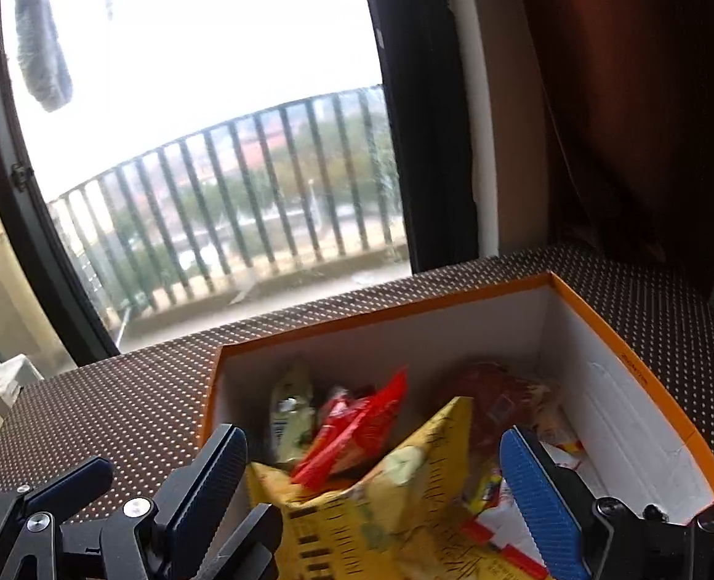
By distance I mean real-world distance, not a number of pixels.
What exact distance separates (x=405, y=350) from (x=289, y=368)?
0.095 meters

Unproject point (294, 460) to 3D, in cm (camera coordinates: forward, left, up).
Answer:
(23.0, 4.2, -11.0)

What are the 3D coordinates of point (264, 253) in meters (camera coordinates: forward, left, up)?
(0.717, 0.177, 0.072)

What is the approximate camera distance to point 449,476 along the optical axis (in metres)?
0.183

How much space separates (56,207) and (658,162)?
1.011 metres

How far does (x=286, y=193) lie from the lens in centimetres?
66.5

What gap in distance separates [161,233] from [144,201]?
0.239ft

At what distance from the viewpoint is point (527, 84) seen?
0.449 metres

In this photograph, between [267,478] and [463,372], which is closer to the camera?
[267,478]

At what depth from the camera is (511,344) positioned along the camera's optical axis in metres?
0.313

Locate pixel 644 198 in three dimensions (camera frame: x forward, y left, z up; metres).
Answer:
(0.422, -0.405, 0.145)

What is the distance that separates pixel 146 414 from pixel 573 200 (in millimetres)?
698

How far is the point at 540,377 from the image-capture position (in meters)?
0.321

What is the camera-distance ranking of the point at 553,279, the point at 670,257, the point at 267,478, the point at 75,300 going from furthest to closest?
the point at 75,300, the point at 670,257, the point at 553,279, the point at 267,478

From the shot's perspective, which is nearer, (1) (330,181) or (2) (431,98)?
(2) (431,98)

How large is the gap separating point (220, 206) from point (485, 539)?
653 millimetres

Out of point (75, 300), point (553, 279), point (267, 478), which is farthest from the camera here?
point (75, 300)

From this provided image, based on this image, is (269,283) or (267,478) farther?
(269,283)

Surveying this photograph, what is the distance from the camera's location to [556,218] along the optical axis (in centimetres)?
56.0

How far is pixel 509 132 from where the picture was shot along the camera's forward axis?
0.489 m

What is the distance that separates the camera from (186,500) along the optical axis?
0.071m

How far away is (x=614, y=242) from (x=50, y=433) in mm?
906

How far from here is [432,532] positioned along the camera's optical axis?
161 millimetres
